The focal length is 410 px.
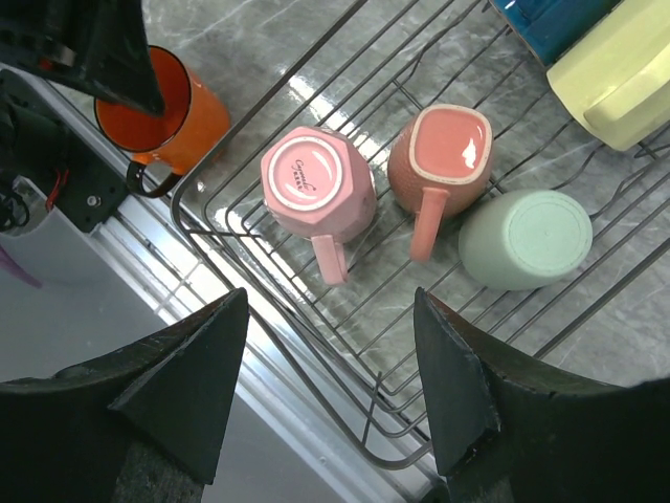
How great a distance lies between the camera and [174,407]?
86 mm

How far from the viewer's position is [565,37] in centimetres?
28.9

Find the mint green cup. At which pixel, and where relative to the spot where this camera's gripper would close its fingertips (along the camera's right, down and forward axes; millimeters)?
[523, 238], offset (114, -25, 97)

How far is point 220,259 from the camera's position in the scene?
0.408 meters

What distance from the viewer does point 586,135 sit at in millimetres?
367

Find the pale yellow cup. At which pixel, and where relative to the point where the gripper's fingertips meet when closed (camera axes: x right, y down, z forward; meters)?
(618, 73), offset (0.180, -0.130, 0.109)

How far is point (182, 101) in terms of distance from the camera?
37.6 cm

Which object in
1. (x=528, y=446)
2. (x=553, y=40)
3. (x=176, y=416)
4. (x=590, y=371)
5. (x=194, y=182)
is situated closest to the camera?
(x=528, y=446)

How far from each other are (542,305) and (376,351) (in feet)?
0.511

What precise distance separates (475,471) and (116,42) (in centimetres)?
31.9

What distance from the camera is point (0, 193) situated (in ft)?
1.420

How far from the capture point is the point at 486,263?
11.23 inches

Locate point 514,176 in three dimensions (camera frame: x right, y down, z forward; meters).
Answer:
(0.156, -0.066, 0.374)

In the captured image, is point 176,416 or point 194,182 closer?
point 176,416

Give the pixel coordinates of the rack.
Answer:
(224,233)

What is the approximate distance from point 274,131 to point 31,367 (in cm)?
35.4

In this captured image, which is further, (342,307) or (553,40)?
(342,307)

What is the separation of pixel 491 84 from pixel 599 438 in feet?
1.292

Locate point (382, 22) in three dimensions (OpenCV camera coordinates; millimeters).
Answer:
(38, -220, 396)

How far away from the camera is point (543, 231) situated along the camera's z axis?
244mm

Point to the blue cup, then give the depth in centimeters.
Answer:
(544, 21), 27.8 centimeters
